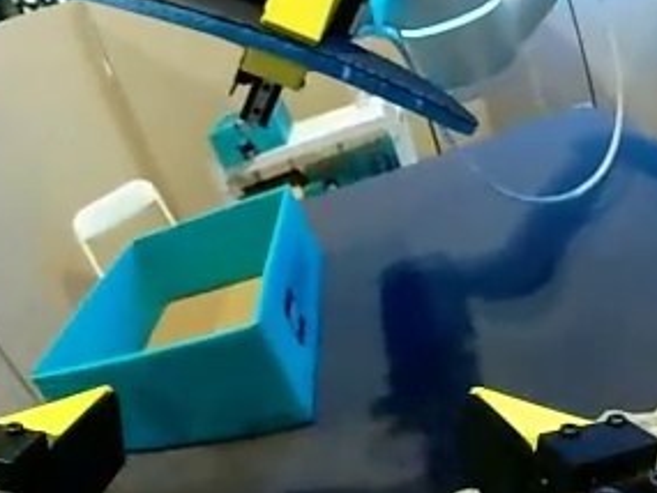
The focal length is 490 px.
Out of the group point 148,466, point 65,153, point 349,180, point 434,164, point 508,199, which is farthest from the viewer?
point 65,153

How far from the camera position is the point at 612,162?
720 millimetres

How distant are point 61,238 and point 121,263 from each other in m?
1.832

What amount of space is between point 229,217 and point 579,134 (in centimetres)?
69.4

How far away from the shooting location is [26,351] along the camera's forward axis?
1897 millimetres

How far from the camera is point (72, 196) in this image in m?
2.340

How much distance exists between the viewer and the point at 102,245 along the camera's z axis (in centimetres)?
214.0

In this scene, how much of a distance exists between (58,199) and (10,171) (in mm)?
330

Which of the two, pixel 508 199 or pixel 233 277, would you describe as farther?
pixel 233 277

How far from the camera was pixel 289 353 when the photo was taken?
48.7 centimetres

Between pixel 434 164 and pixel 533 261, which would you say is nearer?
pixel 533 261

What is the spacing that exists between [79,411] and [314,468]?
0.397 metres

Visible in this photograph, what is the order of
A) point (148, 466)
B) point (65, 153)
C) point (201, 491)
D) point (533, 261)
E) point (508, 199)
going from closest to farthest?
point (201, 491) < point (148, 466) < point (533, 261) < point (508, 199) < point (65, 153)

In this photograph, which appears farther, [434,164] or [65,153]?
[65,153]

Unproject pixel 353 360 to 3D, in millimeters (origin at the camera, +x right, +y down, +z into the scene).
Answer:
(30, 133, 559)

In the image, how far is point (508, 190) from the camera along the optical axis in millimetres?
780

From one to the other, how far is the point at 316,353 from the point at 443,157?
1.968 ft

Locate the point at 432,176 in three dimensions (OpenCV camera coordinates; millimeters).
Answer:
(209, -139, 956)

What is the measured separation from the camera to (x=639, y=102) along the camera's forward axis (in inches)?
76.43

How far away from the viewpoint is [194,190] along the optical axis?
9.301 ft

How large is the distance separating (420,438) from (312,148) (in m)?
1.544

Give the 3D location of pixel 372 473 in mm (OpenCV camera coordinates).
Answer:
(42, 205, 406)

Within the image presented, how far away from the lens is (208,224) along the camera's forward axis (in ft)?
2.533
